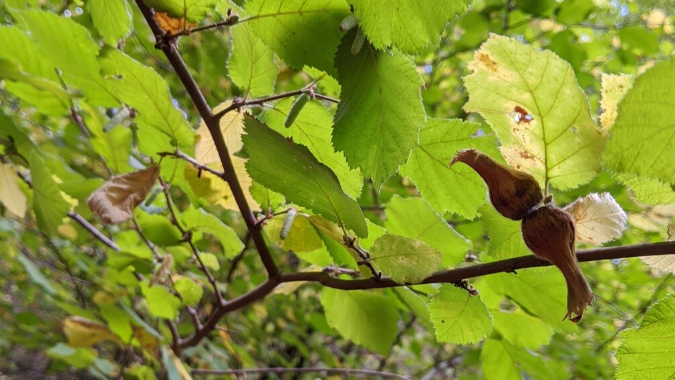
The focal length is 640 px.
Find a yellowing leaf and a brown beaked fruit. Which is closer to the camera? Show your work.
Yellowing leaf: pixel (535, 111), depth ≈ 19.9 cm
Brown beaked fruit: pixel (559, 252), depth ≈ 17.8 cm
Compare the depths: 17.8 < 19.9
Answer: brown beaked fruit
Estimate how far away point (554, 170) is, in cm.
20.3
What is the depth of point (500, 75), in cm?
20.1
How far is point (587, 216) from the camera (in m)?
0.200
